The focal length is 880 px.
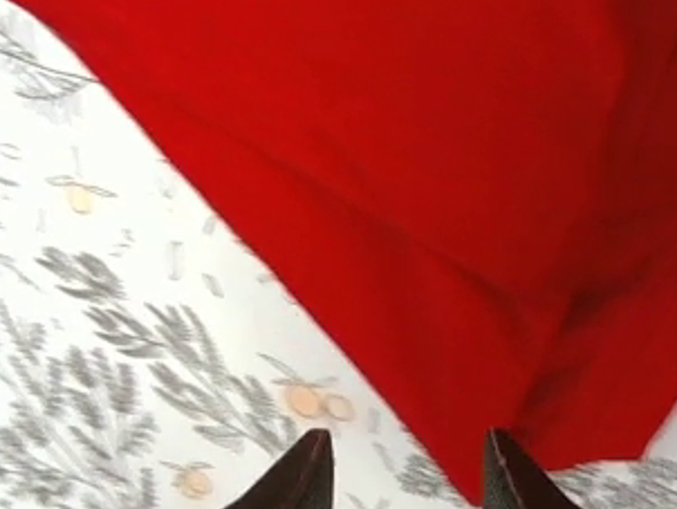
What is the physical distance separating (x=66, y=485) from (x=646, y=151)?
0.242 m

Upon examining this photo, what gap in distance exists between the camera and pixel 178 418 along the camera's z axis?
285mm

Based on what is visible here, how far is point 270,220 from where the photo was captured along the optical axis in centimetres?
21.9

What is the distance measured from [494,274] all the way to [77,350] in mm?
159

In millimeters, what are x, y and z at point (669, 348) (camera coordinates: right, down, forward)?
(77, 22, 198)

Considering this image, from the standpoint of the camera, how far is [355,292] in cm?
21.7

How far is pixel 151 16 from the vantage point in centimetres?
20.8

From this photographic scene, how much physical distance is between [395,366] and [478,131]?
0.069 m

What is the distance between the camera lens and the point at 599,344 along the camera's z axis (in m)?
0.204

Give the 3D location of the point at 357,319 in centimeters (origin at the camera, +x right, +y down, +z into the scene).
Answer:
(0.5, 1.7, 22.2)

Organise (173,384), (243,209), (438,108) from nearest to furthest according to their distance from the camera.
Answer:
(438,108)
(243,209)
(173,384)

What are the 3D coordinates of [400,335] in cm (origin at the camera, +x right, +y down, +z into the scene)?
(1.5, 2.0, 21.7)

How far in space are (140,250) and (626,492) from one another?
154mm

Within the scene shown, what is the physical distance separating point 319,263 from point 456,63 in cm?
6.2

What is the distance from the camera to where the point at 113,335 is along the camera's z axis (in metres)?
0.284

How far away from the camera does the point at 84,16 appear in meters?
0.216

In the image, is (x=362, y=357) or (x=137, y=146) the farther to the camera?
(x=137, y=146)

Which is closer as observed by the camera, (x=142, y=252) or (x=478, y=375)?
(x=478, y=375)

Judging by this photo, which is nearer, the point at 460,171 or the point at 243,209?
the point at 460,171

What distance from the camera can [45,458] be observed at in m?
0.324

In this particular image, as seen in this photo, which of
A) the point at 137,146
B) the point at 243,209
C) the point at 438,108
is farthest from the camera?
the point at 137,146

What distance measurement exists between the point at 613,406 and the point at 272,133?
4.07 inches

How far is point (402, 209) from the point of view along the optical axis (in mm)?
196
